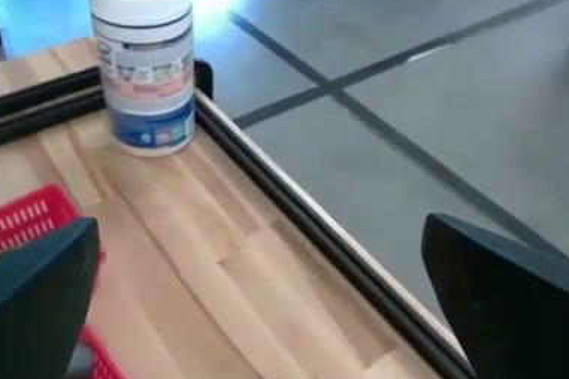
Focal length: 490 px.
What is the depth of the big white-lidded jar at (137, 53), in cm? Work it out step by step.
Real size: about 9.9 cm
Edge pixels: (99, 56), (193, 51)
Size in the image = sqrt((193 - 99)^2 + (56 - 51)^2) = 94 px
Depth = focal length * real size / size in the image = 490 * 9.9 / 94 = 51.6 cm
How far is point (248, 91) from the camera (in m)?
2.26
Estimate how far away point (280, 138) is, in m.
2.03
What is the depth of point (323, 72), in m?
2.39
